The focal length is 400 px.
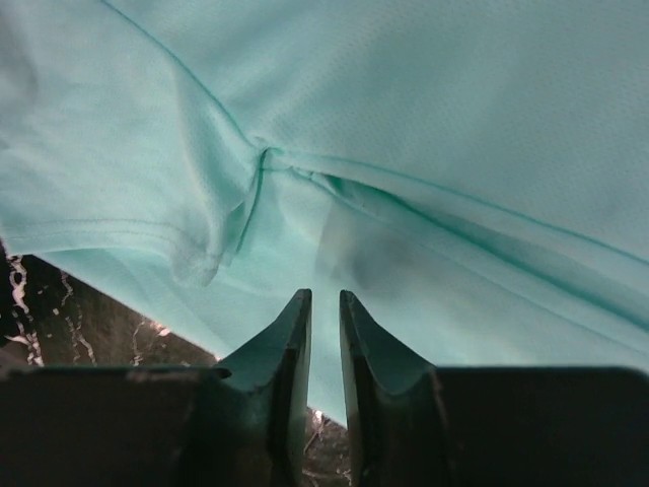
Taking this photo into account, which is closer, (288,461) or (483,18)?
(288,461)

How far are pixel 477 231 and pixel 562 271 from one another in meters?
0.030

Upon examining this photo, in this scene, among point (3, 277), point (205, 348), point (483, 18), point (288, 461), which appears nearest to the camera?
point (288, 461)

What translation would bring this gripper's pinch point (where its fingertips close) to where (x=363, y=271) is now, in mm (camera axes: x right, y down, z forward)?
(15, -10, 3)

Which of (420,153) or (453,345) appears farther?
(453,345)

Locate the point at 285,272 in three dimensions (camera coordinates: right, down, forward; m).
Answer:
(-0.018, 0.010, 0.169)

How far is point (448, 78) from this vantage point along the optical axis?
0.108m

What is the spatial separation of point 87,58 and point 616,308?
0.203 m

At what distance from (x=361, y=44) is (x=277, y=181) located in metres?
0.054

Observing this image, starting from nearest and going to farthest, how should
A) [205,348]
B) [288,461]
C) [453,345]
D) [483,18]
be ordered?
1. [288,461]
2. [483,18]
3. [453,345]
4. [205,348]

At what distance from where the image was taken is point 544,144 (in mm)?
107

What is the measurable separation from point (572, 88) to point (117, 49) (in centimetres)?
14.4

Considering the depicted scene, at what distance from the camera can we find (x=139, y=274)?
7.75 inches

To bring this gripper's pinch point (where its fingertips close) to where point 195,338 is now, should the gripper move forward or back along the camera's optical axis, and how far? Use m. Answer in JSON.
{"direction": "forward", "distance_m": 0.052}

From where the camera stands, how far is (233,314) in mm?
188

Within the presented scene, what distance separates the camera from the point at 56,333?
26.5 cm

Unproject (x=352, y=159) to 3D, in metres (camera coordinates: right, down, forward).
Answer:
(0.007, -0.027, 0.121)

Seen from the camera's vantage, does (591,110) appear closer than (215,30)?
Yes

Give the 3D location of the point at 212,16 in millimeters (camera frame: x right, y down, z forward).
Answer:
(-36, -71, 121)

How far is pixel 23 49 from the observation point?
0.155 m

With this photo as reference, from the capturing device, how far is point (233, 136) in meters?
0.132

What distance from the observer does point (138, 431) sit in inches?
1.21

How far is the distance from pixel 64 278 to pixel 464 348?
22.5cm

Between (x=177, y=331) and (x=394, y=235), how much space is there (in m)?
0.127

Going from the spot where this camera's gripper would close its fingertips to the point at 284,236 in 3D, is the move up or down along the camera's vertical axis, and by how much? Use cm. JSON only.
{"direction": "up", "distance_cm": 2.4}

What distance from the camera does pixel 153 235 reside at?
17.4 cm

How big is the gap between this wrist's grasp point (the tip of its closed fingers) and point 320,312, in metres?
0.024
